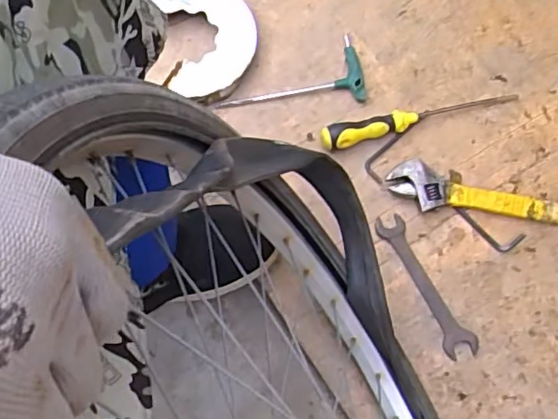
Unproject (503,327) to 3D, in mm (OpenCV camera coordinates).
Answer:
(249, 130, 642)

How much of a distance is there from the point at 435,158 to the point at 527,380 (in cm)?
27.0

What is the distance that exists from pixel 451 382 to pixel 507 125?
0.32m

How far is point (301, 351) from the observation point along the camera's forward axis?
0.64 m

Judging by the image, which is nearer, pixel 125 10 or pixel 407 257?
pixel 125 10

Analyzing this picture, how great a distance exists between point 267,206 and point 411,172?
232mm

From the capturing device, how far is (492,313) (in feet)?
2.12

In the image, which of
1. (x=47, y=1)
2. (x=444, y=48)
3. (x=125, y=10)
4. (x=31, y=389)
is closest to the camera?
(x=31, y=389)

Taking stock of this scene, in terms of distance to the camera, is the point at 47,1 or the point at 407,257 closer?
the point at 47,1

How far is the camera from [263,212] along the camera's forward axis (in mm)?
521

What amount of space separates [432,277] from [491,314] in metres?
0.07

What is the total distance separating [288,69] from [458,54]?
0.723ft

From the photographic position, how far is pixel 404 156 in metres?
0.70

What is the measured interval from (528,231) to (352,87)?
27.1 cm

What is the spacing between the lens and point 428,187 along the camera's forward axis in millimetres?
672

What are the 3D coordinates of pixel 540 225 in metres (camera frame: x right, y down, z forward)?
(0.305, 0.018, 0.674)

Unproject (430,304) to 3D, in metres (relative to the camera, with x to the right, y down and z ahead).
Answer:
(0.171, 0.107, 0.652)

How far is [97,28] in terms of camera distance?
1.217ft

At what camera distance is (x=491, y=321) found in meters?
0.65

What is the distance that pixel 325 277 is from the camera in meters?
0.58

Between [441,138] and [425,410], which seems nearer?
[425,410]

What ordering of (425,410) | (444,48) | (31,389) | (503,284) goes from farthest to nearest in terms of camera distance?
(444,48) → (503,284) → (425,410) → (31,389)

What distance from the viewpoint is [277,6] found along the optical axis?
2.500 feet
